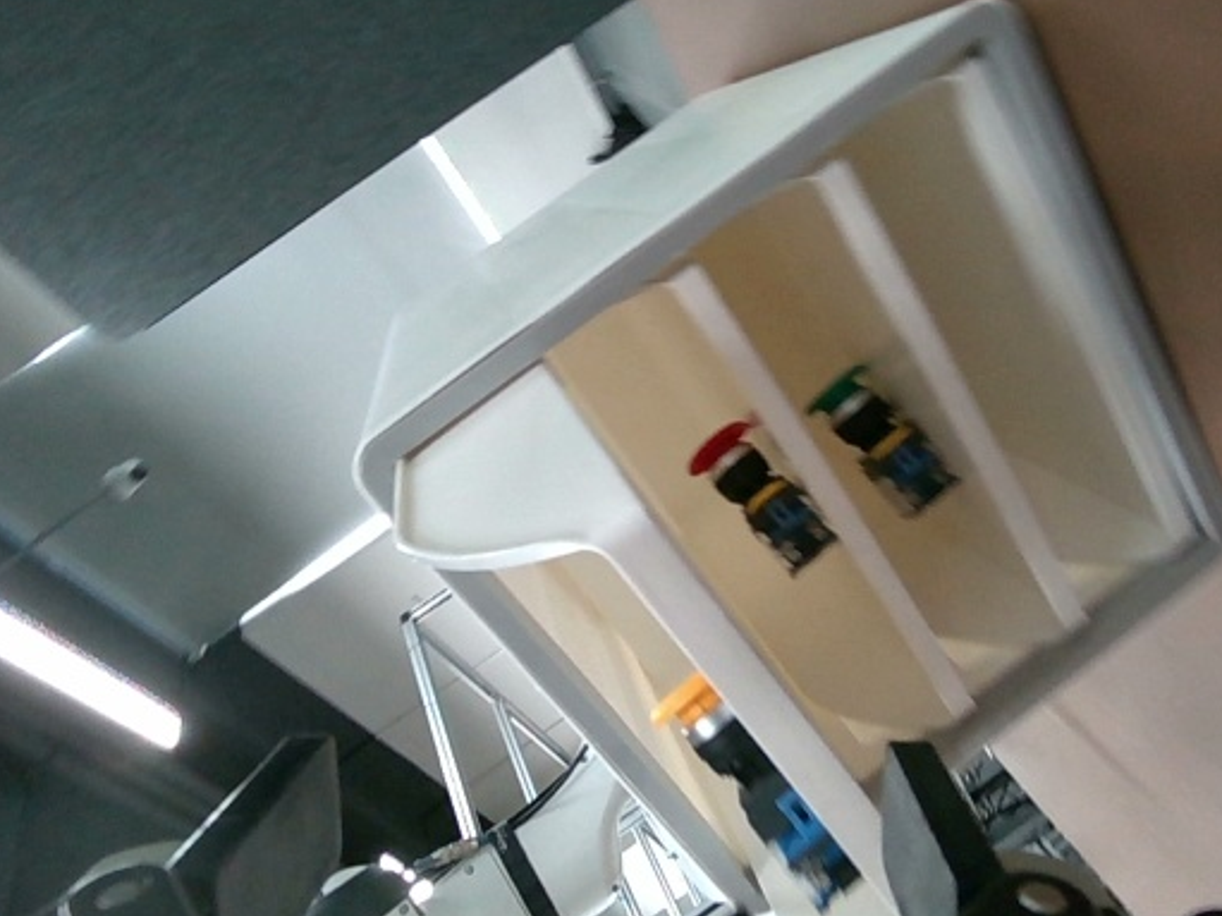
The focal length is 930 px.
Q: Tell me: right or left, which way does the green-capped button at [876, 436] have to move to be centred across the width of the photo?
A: left
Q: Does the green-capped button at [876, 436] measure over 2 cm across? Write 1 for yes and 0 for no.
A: 1
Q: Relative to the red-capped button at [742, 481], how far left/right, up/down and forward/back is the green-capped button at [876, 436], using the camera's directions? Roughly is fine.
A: right 7 cm; up 2 cm; forward 1 cm
